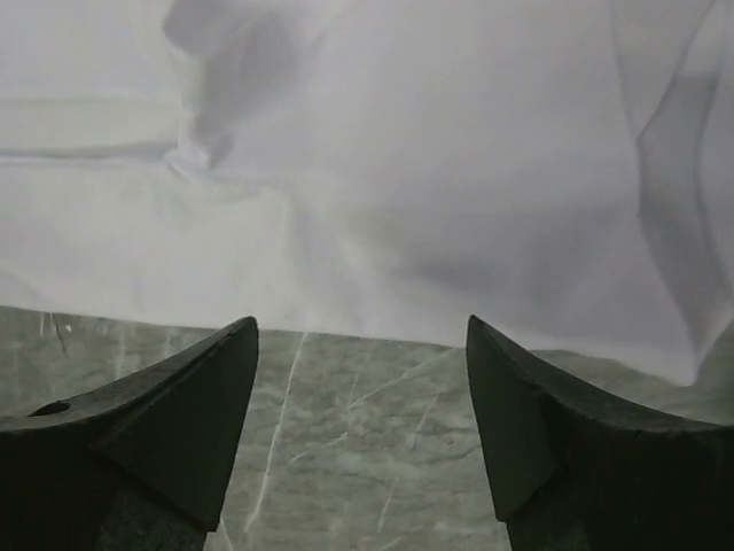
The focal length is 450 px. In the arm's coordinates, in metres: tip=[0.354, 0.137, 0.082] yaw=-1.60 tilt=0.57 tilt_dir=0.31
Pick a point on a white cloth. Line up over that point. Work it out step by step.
White cloth: at (391, 169)
Spot straight below the gripper: (396, 265)
Error right in the image ≈ -0.002 m
Error up in the image ≈ 0.044 m
Image right, in the arm's axes = (cos(yaw), sin(yaw)) = (cos(-1.60), sin(-1.60)) = (-0.029, -1.000)
Image up, in the arm's axes = (-sin(yaw), cos(yaw)) = (1.000, -0.029)
Move = error right × image right + error up × image up = -0.002 × (-0.029, -1.000) + 0.044 × (1.000, -0.029) = (0.044, 0.001) m
New position = tip + move = (0.354, 0.137) + (0.044, 0.001) = (0.398, 0.138) m
Length of the move = √(0.044² + 0.001²) = 0.044 m
Lined up before moving (within 0.02 m)? 0.044 ≥ 0.02, so no
